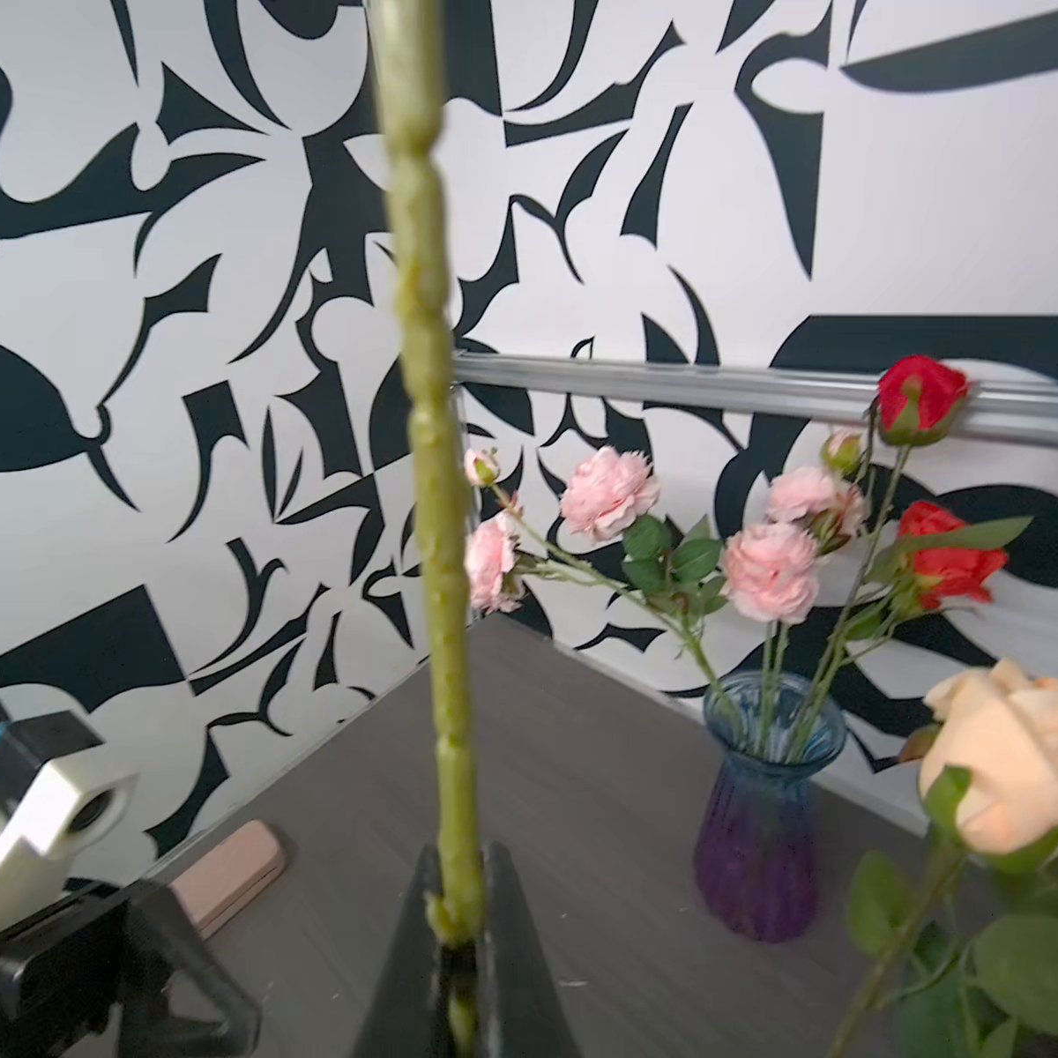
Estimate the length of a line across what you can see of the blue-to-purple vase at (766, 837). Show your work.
Physical size ≈ 18.3 cm
Edge pixels: (760, 940), (774, 724)
Apparent size = √((774 − 760)² + (940 − 724)²) = 216 px
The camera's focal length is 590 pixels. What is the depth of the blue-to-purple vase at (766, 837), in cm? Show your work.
Depth = focal length × physical size / apparent size = 590 × 18.3 / 216 = 50.0 cm
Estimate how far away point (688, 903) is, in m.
0.569
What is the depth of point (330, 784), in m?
0.770
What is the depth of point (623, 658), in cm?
83.9
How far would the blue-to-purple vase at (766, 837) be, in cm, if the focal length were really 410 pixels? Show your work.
Depth = focal length × physical size / apparent size = 410 × 18.3 / 216 = 34.7 cm
